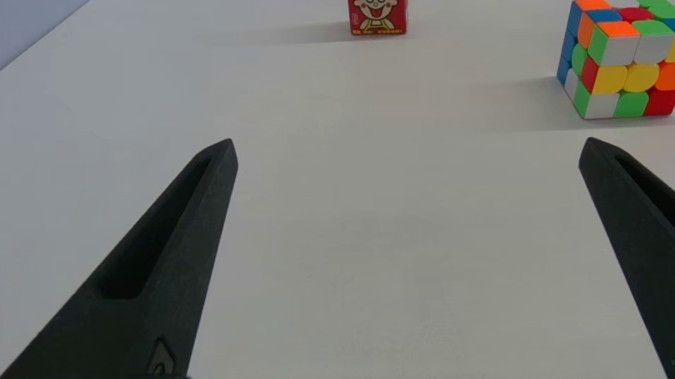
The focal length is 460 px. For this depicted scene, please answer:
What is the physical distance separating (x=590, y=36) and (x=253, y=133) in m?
0.215

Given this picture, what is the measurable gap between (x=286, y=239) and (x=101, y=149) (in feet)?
0.510

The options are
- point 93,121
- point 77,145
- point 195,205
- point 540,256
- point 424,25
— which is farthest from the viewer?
point 424,25

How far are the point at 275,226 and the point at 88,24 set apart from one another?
368mm

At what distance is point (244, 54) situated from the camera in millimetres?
387

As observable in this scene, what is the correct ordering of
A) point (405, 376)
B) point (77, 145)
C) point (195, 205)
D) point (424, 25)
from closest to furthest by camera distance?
point (195, 205) < point (405, 376) < point (77, 145) < point (424, 25)

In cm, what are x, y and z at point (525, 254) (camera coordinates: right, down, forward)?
(8.7, 3.0, 20.5)

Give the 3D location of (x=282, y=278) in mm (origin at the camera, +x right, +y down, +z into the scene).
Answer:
(-25, 40, 213)

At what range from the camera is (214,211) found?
108 millimetres

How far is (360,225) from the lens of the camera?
23.1 cm

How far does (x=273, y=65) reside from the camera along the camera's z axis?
1.203 ft

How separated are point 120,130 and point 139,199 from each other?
0.079m

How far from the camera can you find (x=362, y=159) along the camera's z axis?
269mm

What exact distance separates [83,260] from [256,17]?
11.52 inches

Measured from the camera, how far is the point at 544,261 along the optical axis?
200 millimetres

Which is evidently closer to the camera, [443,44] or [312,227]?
[312,227]

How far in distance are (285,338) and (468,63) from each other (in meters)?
0.246

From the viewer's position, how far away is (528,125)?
27.5cm

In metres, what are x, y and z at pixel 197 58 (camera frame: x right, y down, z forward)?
(-0.116, -0.111, 0.391)

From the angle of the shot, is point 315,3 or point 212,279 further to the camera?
point 315,3

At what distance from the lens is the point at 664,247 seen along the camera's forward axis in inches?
3.19

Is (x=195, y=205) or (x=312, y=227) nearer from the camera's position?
(x=195, y=205)

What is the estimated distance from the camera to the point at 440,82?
12.70 inches
